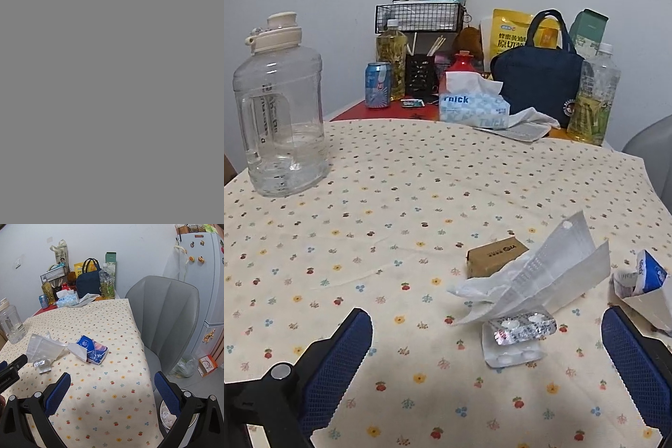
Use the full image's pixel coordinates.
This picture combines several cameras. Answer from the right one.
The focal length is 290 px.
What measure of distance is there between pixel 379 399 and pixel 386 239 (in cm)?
15.5

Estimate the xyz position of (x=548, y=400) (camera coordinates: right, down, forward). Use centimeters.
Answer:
(6.2, 11.4, 15.7)

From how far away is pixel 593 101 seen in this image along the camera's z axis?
518 mm

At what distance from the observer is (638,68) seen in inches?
30.49

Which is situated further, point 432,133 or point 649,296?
point 432,133

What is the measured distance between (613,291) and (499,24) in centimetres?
75.2

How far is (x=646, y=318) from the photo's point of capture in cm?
18.6

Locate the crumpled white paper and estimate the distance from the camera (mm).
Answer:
(542, 276), 153 mm

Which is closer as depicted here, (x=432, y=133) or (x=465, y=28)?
(x=432, y=133)

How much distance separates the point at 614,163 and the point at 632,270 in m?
0.31

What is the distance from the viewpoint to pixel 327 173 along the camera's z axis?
1.251 feet

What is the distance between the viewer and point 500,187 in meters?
0.38

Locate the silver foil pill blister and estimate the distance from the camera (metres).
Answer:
[524,329], 0.165 metres

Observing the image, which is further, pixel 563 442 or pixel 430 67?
pixel 430 67

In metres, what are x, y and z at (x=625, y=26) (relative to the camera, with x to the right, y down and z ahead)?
(0.578, -0.689, 0.699)

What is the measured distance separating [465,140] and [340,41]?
0.76 m

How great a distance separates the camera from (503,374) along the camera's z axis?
6.84 inches

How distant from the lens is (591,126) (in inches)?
21.65

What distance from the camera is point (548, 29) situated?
2.086ft
